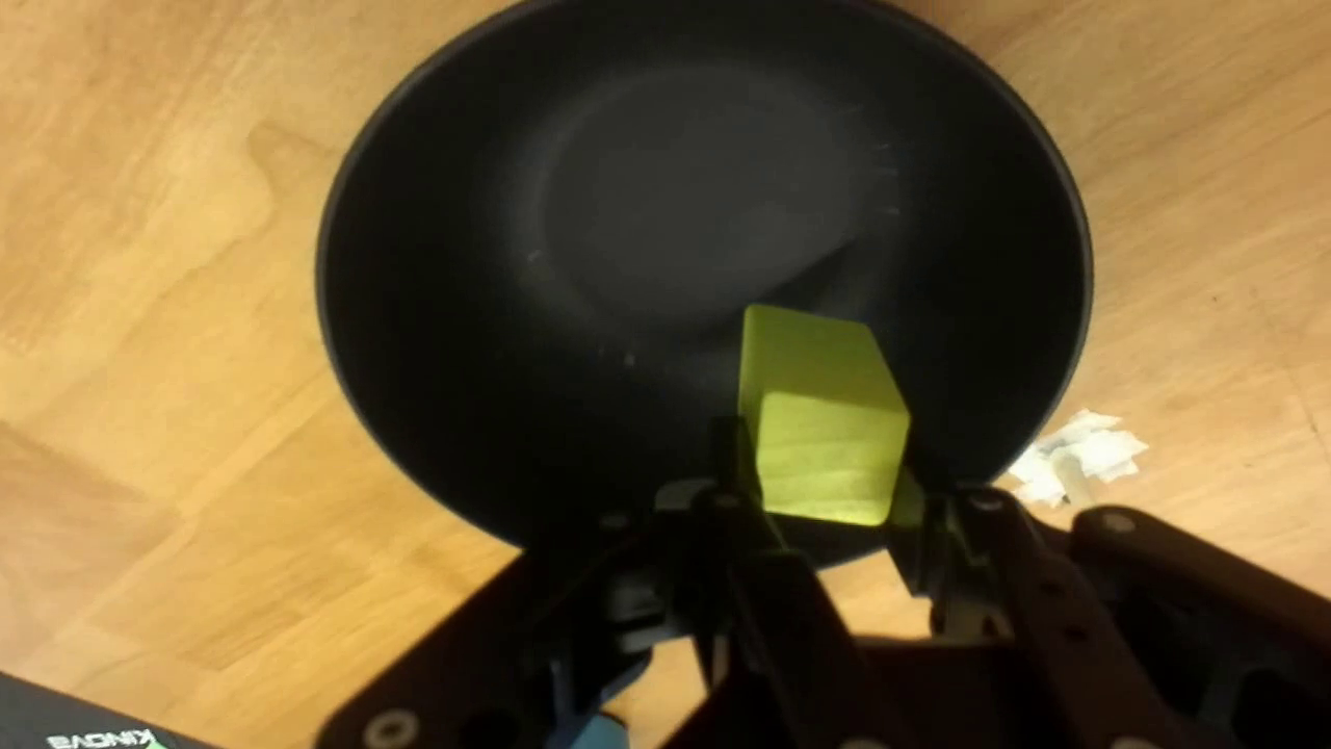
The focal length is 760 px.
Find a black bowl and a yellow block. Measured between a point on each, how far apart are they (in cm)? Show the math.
Black bowl: pixel (645, 162), depth ~ 21.1 cm
Yellow block: pixel (825, 412), depth ~ 14.3 cm
Offset in the image plane ~ 7.5 cm
Depth offset = 21.1 - 14.3 = 6.8 cm
Total distance = sqrt(offset in the image plane**2 + depth offset**2) = sqrt(7.5**2 + 6.8**2) = 10.1 cm
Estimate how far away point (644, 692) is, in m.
0.42
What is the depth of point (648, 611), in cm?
11.9
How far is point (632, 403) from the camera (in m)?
0.26
